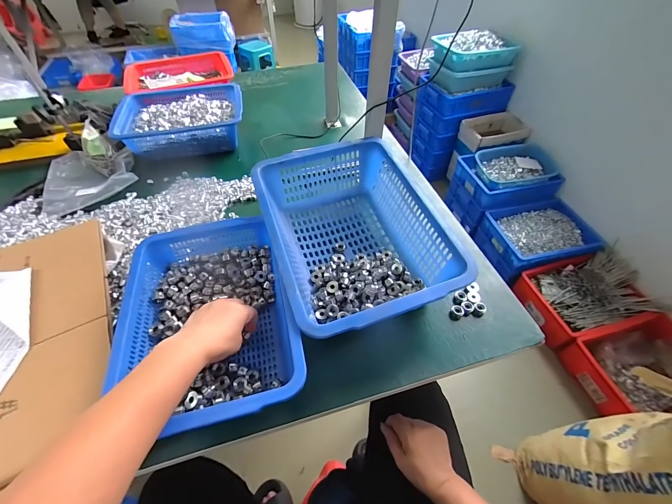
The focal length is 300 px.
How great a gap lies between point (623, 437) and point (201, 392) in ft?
3.19

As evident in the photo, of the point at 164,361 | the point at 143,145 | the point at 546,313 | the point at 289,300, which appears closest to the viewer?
the point at 164,361

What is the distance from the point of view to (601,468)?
2.317 ft

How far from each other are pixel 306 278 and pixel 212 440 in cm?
26.7

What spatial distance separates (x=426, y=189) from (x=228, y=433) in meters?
0.63

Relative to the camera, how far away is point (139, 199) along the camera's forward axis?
67.1 centimetres

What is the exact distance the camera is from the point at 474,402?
3.765 feet

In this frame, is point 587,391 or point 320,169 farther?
point 587,391

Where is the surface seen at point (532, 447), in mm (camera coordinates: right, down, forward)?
(616, 615, 950)

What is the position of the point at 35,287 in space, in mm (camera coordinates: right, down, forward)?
(-478, 57, 480)

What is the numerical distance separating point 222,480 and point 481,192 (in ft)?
4.80

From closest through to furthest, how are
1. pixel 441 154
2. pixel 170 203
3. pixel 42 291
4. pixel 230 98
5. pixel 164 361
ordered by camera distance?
pixel 164 361 < pixel 42 291 < pixel 170 203 < pixel 230 98 < pixel 441 154

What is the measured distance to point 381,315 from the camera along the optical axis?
0.40 metres

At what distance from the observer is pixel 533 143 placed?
1.64m

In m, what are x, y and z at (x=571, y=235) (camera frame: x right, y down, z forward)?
(1.105, -0.078, 1.418)

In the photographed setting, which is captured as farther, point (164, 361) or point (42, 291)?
point (42, 291)

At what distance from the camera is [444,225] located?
476 millimetres

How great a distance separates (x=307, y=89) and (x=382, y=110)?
604 millimetres

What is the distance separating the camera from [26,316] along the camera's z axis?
0.44 m

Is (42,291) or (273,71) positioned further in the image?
(273,71)

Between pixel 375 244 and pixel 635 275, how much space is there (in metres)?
1.40

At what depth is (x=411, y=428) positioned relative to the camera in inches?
19.35

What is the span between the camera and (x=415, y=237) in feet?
1.76
